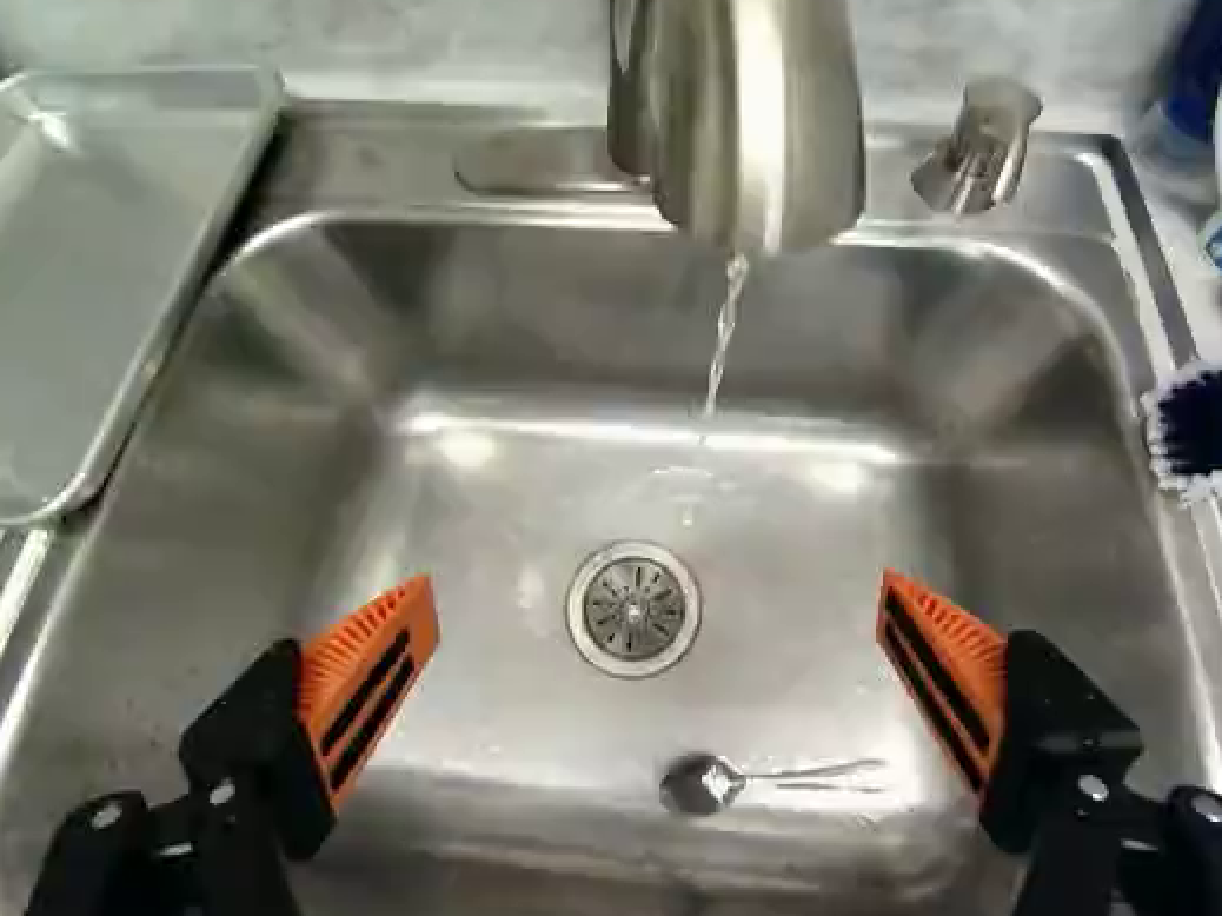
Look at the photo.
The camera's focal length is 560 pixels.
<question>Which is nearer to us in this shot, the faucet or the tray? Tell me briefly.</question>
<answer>The faucet is closest.</answer>
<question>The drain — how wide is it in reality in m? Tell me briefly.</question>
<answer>Close to 0.115 m.</answer>
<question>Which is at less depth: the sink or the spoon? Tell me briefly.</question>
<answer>Going with the spoon.</answer>
